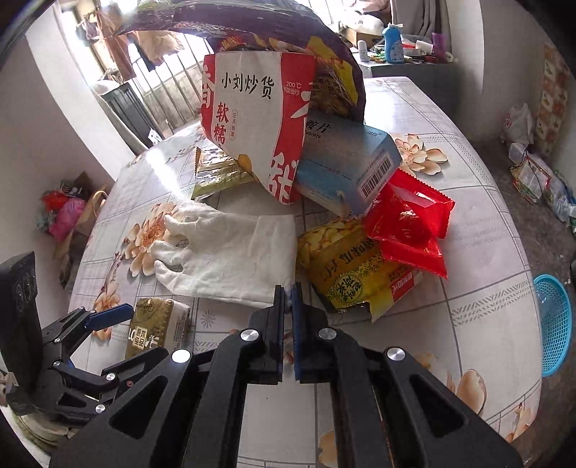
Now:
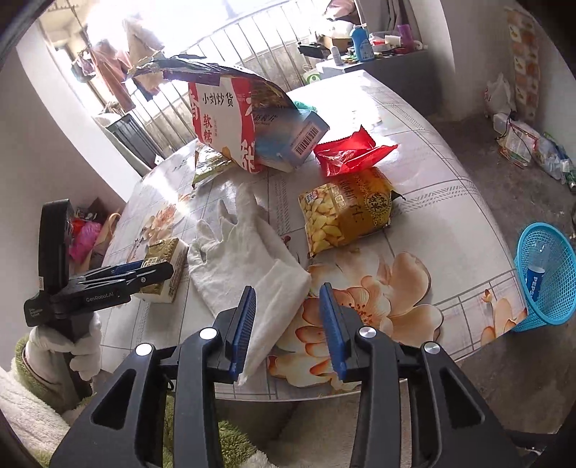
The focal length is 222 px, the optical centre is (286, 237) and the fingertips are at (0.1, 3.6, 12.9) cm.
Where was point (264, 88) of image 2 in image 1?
[328, 81]
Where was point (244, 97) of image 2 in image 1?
[299, 88]
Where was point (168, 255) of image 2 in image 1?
[161, 331]
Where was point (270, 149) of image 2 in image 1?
[322, 178]
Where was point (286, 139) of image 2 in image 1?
[350, 169]
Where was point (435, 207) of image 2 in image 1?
[505, 313]
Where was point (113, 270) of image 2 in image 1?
[88, 321]
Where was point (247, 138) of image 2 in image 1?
[287, 153]
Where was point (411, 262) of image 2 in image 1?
[475, 381]
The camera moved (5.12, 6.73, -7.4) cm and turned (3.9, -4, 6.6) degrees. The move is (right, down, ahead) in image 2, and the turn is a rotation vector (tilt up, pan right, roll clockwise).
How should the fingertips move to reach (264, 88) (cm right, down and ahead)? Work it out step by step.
In image 1: (328, 81)
Lens distortion: too large to triangulate
Depth by eye ≈ 19.7 cm
Right of the camera ≈ -2.3 cm
Down from the camera ≈ -16.0 cm
From the fingertips = (right, down, depth) - fingertips = (-2.3, -16.0, 19.7) - (0.1, 3.6, 12.9) = (-2.4, -19.6, 6.8) cm
Between the fingers? no
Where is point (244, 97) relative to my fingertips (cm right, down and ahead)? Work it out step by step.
In image 1: (299, 88)
Lens distortion: too large to triangulate
Depth by eye ≈ 19.8 cm
Right of the camera ≈ -4.4 cm
Down from the camera ≈ -14.9 cm
From the fingertips = (right, down, depth) - fingertips = (-4.4, -14.9, 19.8) - (0.1, 3.6, 12.9) = (-4.5, -18.5, 6.9) cm
Between the fingers? no
